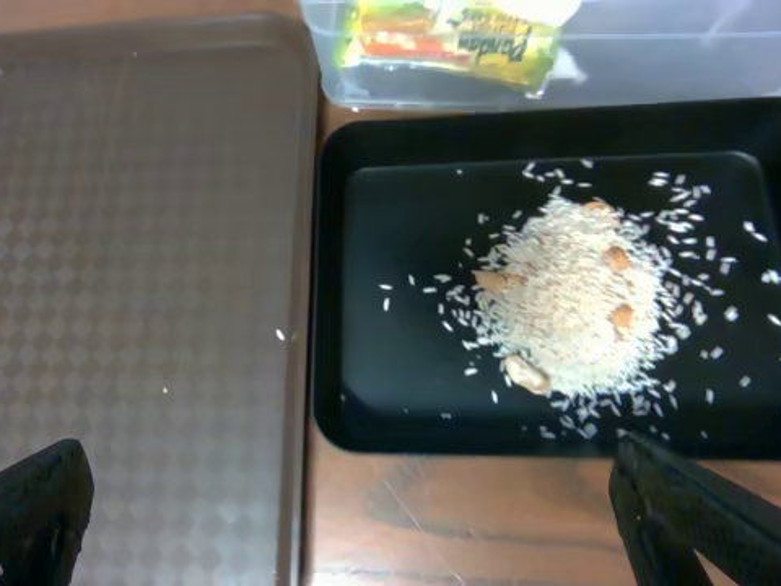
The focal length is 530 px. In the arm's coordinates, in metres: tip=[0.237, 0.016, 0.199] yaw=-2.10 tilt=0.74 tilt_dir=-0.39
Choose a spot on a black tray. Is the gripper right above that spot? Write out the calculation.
Black tray: pixel (415, 173)
Where the gripper would land: (391, 465)
Gap right in the image ≈ 0.021 m
Gap up in the image ≈ 0.177 m
Image right, in the arm's axes = (cos(yaw), sin(yaw)) = (cos(-2.10), sin(-2.10)) = (-0.505, -0.863)
Image up, in the arm's axes = (-sin(yaw), cos(yaw)) = (0.863, -0.505)
Move = gap right × image right + gap up × image up = 0.021 × (-0.505, -0.863) + 0.177 × (0.863, -0.505) = (0.142, -0.108) m
New position = tip + move = (0.237, 0.016) + (0.142, -0.108) = (0.379, -0.092) m
Length of the move = √(0.142² + (-0.108)²) = 0.178 m
Lined up (within 0.02 m)? 0.178 ≥ 0.02, so no
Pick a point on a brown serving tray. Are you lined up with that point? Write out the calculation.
Brown serving tray: pixel (87, 301)
Where the gripper would land: (391, 465)
Gap right in the image ≈ -0.197 m
Gap up in the image ≈ 0.100 m
Image right, in the arm's axes = (cos(yaw), sin(yaw)) = (cos(-2.10), sin(-2.10)) = (-0.505, -0.863)
Image up, in the arm's axes = (-sin(yaw), cos(yaw)) = (0.863, -0.505)
Move = gap right × image right + gap up × image up = -0.197 × (-0.505, -0.863) + 0.100 × (0.863, -0.505) = (0.186, 0.120) m
New position = tip + move = (0.237, 0.016) + (0.186, 0.120) = (0.423, 0.136) m
Length of the move = √(0.186² + 0.120²) = 0.221 m
Lined up (within 0.02 m)? 0.221 ≥ 0.02, so no
